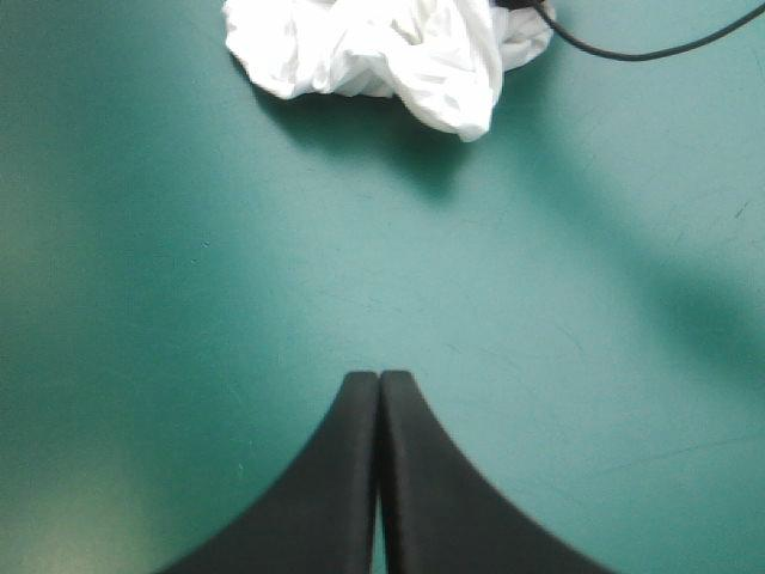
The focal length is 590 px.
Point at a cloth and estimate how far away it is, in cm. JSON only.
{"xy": [365, 44], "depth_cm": 44.7}
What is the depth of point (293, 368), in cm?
37.4
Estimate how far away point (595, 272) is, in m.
0.404
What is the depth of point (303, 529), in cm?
6.6
